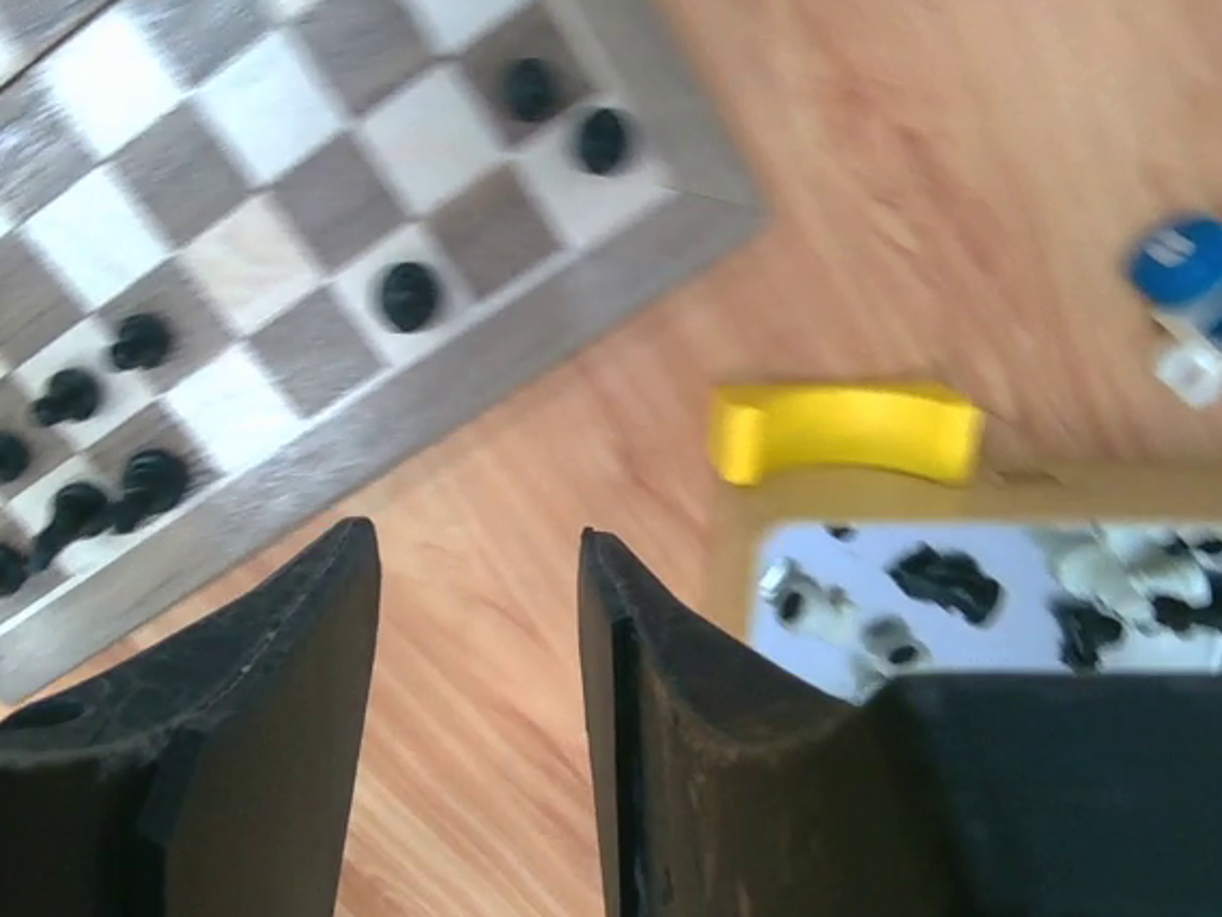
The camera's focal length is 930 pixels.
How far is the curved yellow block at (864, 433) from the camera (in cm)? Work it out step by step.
Real span: about 8.0 cm
Opposite edges: (710, 435), (979, 432)
Apparent span = sqrt((979 - 710)^2 + (435 - 432)^2) = 269 px
Distance = focal length * real span / apparent span = 930 * 8.0 / 269 = 27.7 cm
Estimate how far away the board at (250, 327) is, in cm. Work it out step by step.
Real span: about 14.4 cm
Opposite edges: (63, 37), (353, 487)
Apparent span = sqrt((353 - 63)^2 + (487 - 37)^2) = 535 px
Distance = focal length * real span / apparent span = 930 * 14.4 / 535 = 25.0 cm
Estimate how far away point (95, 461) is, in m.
0.276
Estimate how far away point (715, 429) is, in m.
0.293
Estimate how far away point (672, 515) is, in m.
0.312
